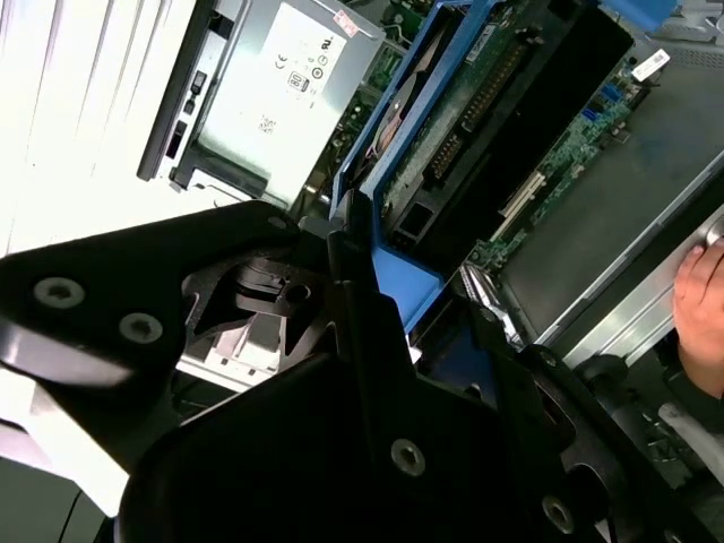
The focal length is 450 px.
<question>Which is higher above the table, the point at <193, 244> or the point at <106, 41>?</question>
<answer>The point at <193, 244>.</answer>
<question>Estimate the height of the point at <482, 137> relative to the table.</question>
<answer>Roughly 33.6 centimetres.</answer>
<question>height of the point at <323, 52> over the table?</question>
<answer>Roughly 16.0 centimetres.</answer>
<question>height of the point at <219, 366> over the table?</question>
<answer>Roughly 0.0 centimetres.</answer>
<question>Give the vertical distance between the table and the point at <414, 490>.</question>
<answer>Roughly 42.2 centimetres.</answer>
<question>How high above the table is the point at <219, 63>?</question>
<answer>Roughly 16.5 centimetres.</answer>
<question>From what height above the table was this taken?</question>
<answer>Roughly 46.0 centimetres.</answer>
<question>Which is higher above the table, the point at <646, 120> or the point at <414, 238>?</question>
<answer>The point at <414, 238>.</answer>
